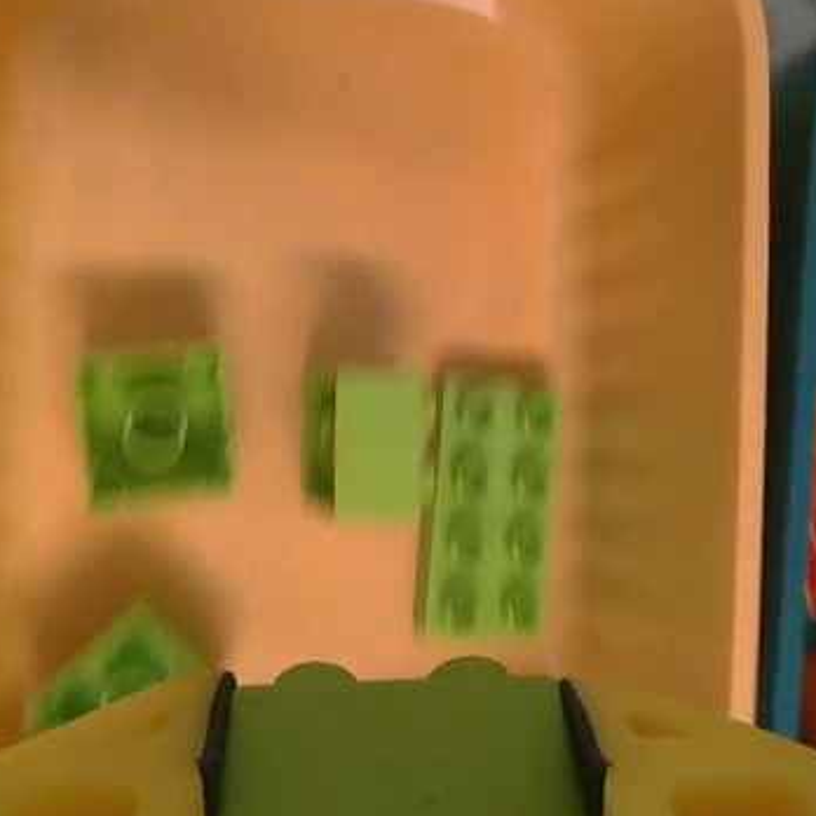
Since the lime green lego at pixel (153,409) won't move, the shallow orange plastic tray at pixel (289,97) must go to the left in the image to meet it.
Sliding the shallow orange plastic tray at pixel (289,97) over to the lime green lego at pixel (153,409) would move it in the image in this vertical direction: down.
